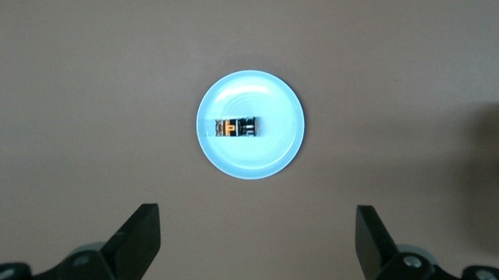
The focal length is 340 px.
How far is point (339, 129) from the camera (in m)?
0.576
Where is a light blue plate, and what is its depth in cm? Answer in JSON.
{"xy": [257, 94], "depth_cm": 58.3}
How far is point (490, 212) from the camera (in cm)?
55.5
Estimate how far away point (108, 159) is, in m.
0.610
